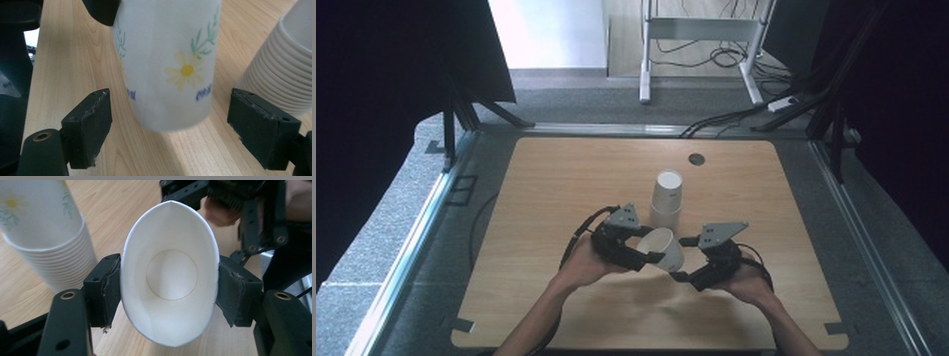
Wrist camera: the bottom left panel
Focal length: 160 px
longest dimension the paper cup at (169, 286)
~0.083 m
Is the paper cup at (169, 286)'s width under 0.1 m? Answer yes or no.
yes
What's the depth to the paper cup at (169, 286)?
~0.139 m
